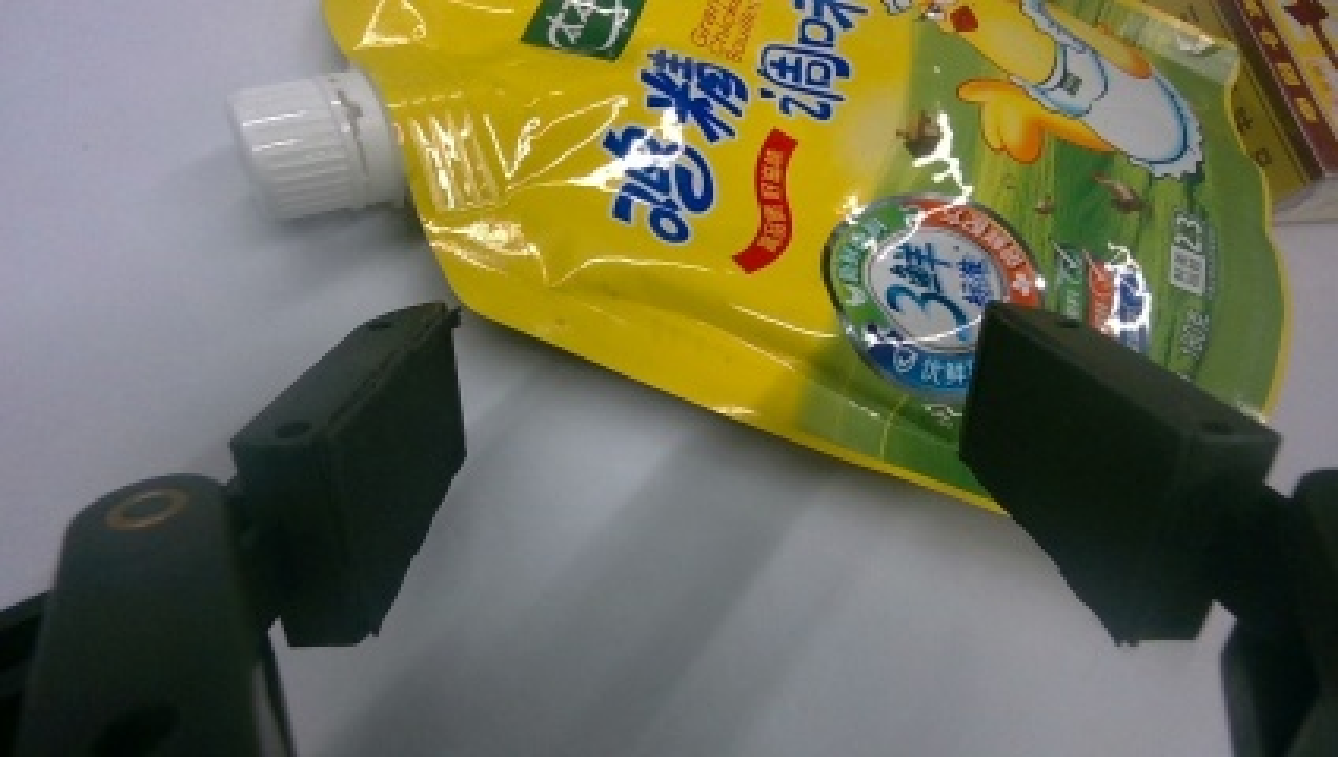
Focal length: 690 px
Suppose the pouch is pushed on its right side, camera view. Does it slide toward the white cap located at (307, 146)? yes
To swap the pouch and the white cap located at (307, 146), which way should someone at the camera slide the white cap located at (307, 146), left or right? right
